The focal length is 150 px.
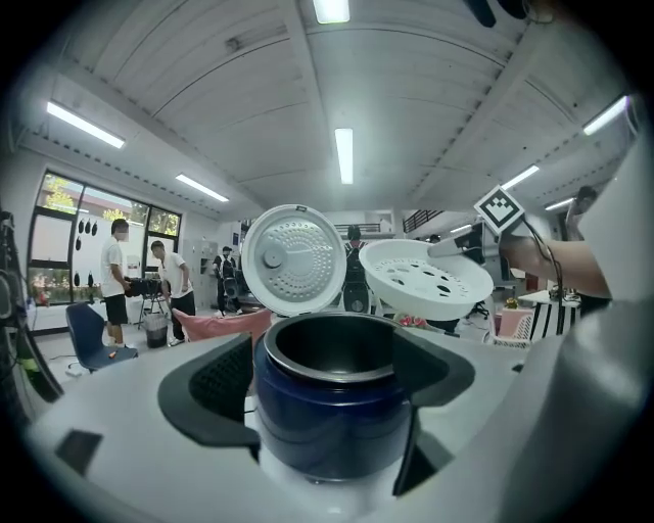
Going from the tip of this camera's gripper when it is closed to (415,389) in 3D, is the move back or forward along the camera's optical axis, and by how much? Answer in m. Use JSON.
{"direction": "back", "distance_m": 0.054}

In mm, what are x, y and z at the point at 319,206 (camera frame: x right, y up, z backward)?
(-162, 1401, -4075)

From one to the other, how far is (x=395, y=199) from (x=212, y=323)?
4254mm

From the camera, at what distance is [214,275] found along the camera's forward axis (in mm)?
3705

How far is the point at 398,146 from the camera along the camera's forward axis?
185.8cm

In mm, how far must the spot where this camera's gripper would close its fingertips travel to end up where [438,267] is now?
273

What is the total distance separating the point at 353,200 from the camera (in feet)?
12.376

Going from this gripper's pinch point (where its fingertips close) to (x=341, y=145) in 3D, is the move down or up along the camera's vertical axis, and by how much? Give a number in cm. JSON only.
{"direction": "up", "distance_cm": 138.1}

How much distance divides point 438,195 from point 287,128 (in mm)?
3602

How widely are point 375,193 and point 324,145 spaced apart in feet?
6.181

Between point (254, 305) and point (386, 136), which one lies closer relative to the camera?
point (386, 136)

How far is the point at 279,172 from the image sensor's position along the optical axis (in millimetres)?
2546

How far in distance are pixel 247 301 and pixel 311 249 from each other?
4.016 meters

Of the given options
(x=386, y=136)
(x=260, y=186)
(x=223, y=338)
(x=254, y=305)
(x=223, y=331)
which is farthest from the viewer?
(x=254, y=305)

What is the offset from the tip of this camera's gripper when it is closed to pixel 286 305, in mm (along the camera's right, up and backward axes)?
(-96, -56, -227)

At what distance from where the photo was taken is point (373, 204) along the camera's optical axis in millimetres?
3725

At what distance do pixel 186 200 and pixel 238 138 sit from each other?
272.1 cm

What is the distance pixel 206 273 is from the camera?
3.507 meters

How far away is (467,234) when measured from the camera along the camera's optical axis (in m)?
0.211

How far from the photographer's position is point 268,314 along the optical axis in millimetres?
936

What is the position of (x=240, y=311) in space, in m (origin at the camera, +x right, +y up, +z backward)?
(-2.004, -1.259, -3.284)

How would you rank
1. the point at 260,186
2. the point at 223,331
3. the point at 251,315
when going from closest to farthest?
1. the point at 223,331
2. the point at 251,315
3. the point at 260,186

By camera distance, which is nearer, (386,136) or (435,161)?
(386,136)

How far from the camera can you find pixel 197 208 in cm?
337.9

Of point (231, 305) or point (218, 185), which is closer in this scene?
point (218, 185)

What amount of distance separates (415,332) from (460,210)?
5623 millimetres

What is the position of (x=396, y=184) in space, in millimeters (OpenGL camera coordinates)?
(1520, 1568, -2915)
